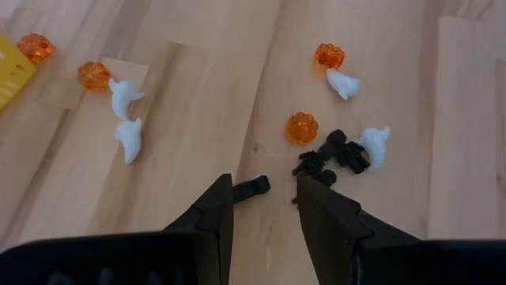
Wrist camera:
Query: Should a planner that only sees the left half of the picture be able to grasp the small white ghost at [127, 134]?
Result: yes
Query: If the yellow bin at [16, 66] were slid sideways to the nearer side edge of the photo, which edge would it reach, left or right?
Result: left
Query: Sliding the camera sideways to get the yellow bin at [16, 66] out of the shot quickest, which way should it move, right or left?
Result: right
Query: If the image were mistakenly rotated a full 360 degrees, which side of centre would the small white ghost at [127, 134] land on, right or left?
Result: left
